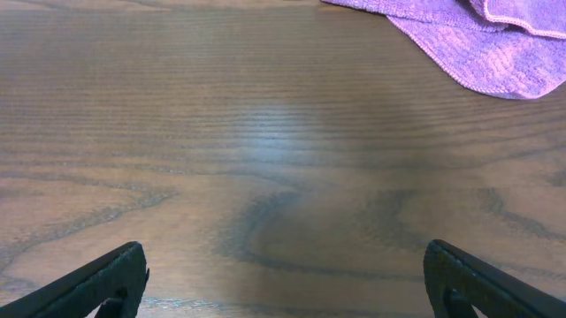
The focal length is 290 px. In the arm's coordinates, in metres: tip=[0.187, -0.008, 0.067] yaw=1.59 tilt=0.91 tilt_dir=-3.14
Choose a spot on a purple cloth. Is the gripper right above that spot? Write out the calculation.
Purple cloth: pixel (493, 41)
Where the gripper would land: (278, 281)
Gap right in the image ≈ 0.185 m
Gap up in the image ≈ 0.191 m
Image right, in the arm's axes = (cos(yaw), sin(yaw)) = (cos(1.59), sin(1.59)) = (-0.019, 1.000)
Image up, in the arm's axes = (-sin(yaw), cos(yaw)) = (-1.000, -0.019)
Move = gap right × image right + gap up × image up = 0.185 × (-0.019, 1.000) + 0.191 × (-1.000, -0.019) = (-0.195, 0.181) m
Target = tip + move = (0.187, -0.008) + (-0.195, 0.181) = (-0.008, 0.173) m
Distance to move = √((-0.195)² + 0.181²) = 0.266 m
Lined up (within 0.02 m)? 0.266 ≥ 0.02, so no
